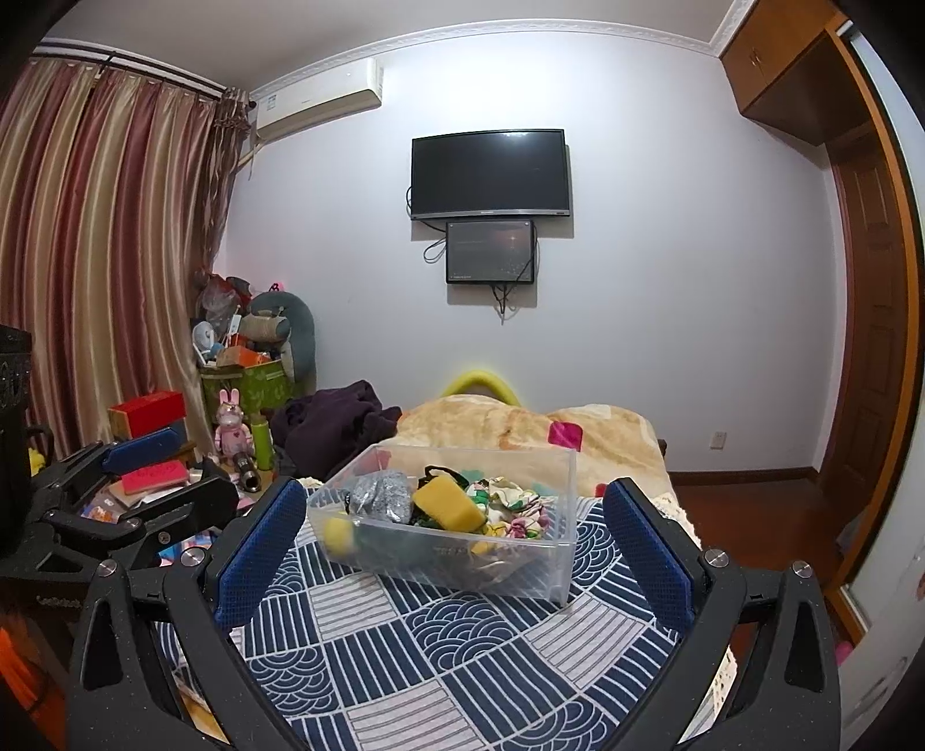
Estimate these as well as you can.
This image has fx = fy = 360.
Q: The yellow sponge at (x=441, y=499) less wide than 2 cm? Return JSON.
A: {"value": false}
Q: How far off is the blue-and-white patterned cloth at (x=367, y=661) from the yellow sponge at (x=441, y=499)? I need it in cm. Return JSON.
A: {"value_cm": 15.3}
